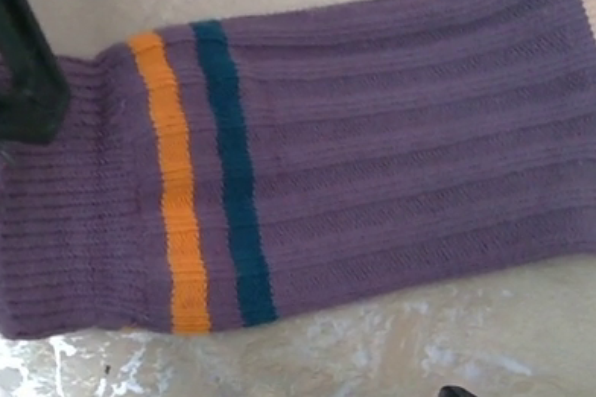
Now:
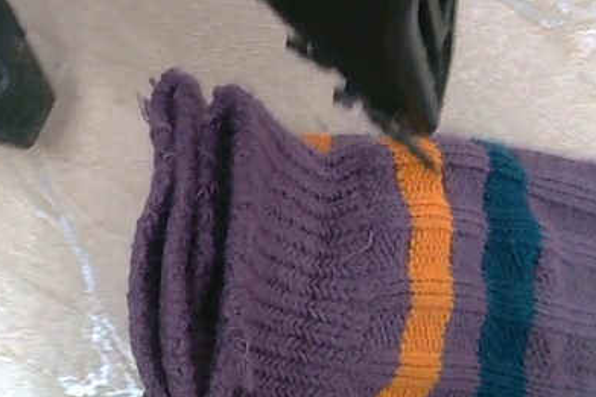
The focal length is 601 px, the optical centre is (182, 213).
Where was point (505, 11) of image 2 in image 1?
out of view
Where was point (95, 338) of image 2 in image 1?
hidden
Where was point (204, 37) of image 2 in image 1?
out of view
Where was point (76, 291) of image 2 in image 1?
out of view
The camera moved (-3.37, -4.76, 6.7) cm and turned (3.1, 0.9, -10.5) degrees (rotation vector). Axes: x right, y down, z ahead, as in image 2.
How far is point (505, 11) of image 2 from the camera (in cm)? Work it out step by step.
In image 1: out of view, so can't triangulate
Depth by eye ~ 14.0 cm
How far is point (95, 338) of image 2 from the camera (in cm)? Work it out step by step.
In image 1: hidden, so can't triangulate
Depth by eye ~ 12.4 cm
